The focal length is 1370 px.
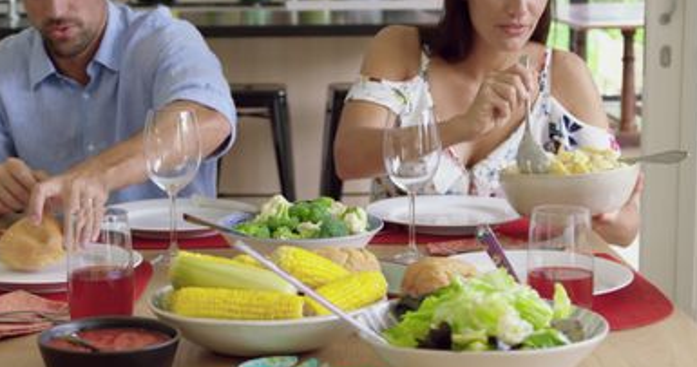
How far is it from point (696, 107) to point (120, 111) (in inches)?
72.5

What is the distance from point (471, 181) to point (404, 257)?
27.8 inches

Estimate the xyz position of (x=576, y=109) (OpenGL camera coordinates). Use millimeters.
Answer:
(433, 142, -2638)

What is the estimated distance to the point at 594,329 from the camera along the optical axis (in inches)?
52.2

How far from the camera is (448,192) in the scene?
2543mm

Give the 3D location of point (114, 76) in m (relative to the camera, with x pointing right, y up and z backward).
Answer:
(-0.45, 0.21, -2.62)

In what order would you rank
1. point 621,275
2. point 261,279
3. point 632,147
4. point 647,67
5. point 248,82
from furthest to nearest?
1. point 632,147
2. point 248,82
3. point 647,67
4. point 621,275
5. point 261,279

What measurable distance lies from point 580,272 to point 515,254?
1.12ft

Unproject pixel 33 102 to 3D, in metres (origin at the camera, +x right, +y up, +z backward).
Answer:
(-0.60, 0.15, -2.58)

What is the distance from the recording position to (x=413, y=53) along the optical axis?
2712 mm

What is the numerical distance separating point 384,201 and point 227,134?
1.13 feet

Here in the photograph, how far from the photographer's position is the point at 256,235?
72.9 inches

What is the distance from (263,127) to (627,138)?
11.8 feet

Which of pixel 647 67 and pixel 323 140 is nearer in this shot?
pixel 647 67

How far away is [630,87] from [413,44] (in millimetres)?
5649

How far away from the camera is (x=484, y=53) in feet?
8.82

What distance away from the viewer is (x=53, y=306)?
1.64 meters

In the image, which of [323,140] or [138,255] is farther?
[323,140]

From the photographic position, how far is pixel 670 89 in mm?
3873

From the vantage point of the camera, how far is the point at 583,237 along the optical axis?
1.53m

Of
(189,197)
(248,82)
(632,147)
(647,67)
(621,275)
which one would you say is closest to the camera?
(621,275)

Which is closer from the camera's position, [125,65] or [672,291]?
[125,65]

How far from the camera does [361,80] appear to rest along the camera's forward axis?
8.79 ft
